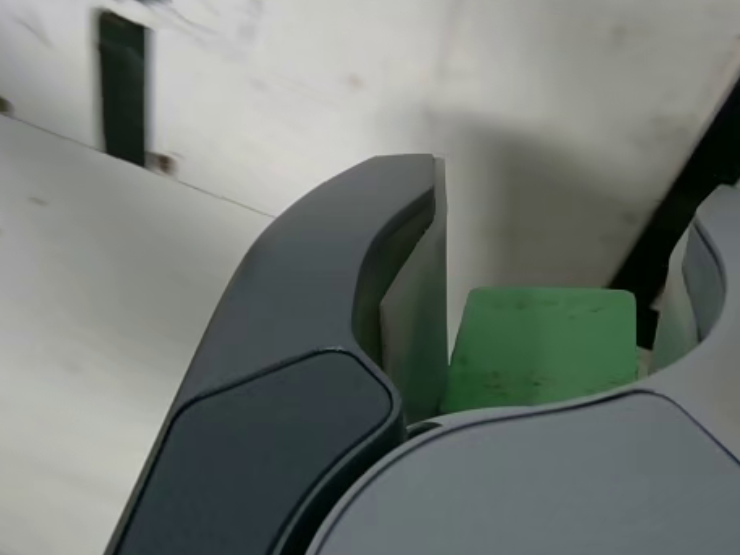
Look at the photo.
Input: Estimate the true distance between the surface at <76, 156> and the surface at <96, 26>. No need to be exact. Reply in plain English.
Output: My estimate is 0.06 meters.
Input: Is the surface at <165, 400> less than 0.8 meters from the camera? (Y/N)
Output: Y
Input: Depth of the surface at <96, 26> from the viewer? No need to be exact. Reply in plain English.
Output: 0.21 meters.
Input: Is it the surface at <21, 271> or the surface at <114, 508> that's farther from the camera? Reply in plain English.
Output: The surface at <114, 508> is further away.
Input: How far away does the surface at <650, 107> sit from the point where this was shot? No need to be exact. Reply in plain English.
Output: It's about 0.17 meters away.
Input: the depth at the surface at <76, 156>? No need to be exact. Reply in plain English.
Output: I'd say 0.25 meters.
